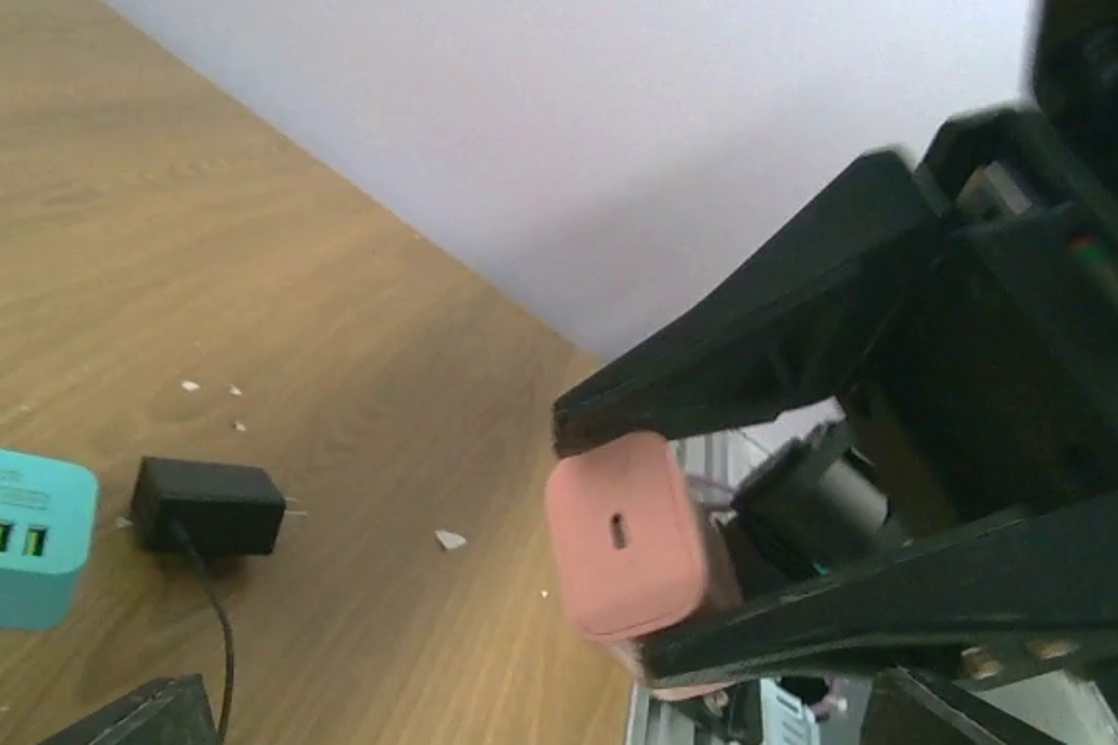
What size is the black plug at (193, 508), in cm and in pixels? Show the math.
Actual size ~ 5.5 cm
Opposite edges: (131, 502), (281, 517)
Size in pixels = sqrt((281 - 131)**2 + (517 - 502)**2) = 151 px
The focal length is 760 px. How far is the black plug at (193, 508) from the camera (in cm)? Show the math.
Depth = focal length * actual size / size in pixels = 760 * 5.5 / 151 = 27.7 cm
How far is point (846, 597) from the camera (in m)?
0.12
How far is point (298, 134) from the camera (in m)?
0.70
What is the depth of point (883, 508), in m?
0.39
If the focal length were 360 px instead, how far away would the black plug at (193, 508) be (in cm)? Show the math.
Depth = focal length * actual size / size in pixels = 360 * 5.5 / 151 = 13.1 cm
